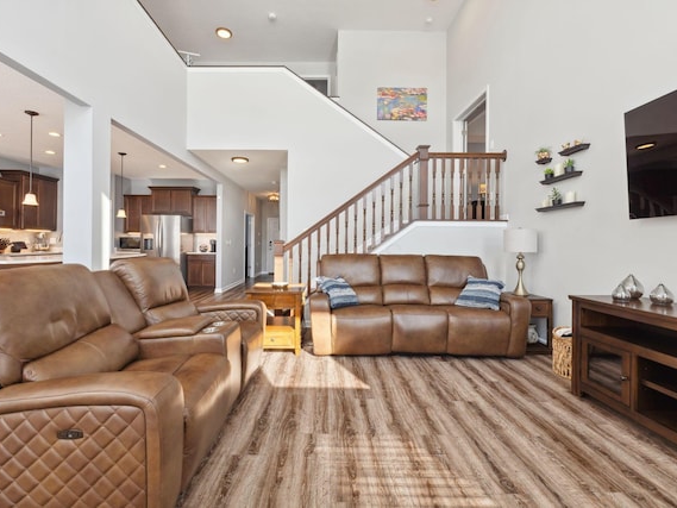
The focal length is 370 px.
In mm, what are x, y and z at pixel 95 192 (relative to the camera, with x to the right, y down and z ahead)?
(-2223, -566, 3308)

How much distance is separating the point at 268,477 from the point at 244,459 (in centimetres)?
20

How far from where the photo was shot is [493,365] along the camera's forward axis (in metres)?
3.50

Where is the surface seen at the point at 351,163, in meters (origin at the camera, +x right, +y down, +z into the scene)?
(0.20, -1.45, 5.94)

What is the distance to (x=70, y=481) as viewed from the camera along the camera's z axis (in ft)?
3.97

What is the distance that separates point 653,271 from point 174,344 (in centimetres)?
327

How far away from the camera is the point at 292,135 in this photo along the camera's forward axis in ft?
19.1

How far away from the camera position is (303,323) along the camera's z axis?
15.5 ft

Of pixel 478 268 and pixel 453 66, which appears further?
pixel 453 66

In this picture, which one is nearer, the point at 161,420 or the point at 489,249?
the point at 161,420

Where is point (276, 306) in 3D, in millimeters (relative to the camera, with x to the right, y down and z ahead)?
(-641, 538, 3791)

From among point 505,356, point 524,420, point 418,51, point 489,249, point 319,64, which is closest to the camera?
point 524,420

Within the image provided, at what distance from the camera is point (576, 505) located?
5.31 feet

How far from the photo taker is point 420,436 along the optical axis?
2160 mm

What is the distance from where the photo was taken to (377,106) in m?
7.04

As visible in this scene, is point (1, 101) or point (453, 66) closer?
point (1, 101)

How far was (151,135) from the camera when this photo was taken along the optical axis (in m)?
4.54

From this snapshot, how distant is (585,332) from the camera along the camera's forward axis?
2678mm

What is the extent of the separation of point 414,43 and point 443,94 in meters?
1.10

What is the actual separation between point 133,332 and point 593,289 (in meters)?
3.65

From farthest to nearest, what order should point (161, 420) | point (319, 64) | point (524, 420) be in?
1. point (319, 64)
2. point (524, 420)
3. point (161, 420)

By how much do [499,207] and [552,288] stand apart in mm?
1516

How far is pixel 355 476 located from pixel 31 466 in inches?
50.9
